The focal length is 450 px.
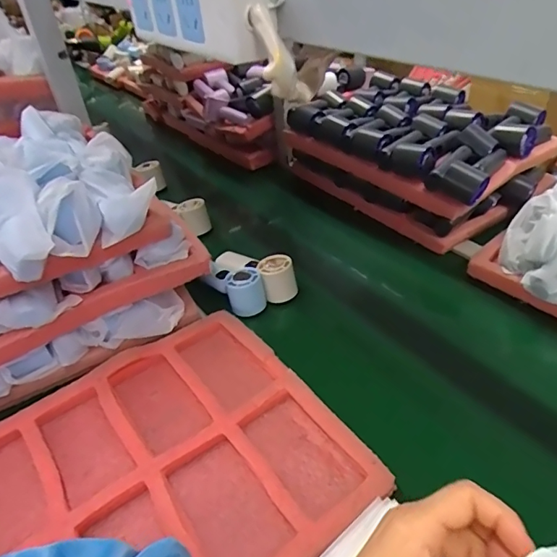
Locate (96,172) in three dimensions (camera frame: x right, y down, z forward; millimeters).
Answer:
(-238, -139, 594)

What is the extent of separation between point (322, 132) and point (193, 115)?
23.32 inches

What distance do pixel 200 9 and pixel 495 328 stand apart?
25.12 inches

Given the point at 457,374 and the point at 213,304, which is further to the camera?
the point at 457,374

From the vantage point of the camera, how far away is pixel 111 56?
7.517 feet

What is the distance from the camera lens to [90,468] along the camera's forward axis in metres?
0.49

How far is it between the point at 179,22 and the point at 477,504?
0.37 m

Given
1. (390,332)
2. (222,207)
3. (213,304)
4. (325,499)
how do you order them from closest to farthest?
(325,499)
(213,304)
(390,332)
(222,207)

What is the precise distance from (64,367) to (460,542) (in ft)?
1.60

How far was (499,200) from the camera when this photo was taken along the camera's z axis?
0.81 meters

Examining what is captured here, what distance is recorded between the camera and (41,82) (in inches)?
31.61

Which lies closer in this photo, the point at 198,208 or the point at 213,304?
the point at 213,304

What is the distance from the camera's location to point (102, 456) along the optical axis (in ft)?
1.65

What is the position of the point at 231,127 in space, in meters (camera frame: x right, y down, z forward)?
(-0.114, -0.364, 1.096)

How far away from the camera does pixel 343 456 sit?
1.608ft

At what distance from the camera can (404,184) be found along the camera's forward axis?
79.7cm

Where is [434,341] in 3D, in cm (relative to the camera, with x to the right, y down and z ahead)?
(29.8, 12.1, 86.7)

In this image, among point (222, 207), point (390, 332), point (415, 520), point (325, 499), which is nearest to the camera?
point (415, 520)

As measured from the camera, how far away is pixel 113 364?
0.59m

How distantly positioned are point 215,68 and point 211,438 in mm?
1150

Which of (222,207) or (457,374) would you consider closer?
(457,374)

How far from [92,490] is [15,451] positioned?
4.57 inches

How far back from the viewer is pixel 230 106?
118.7 centimetres
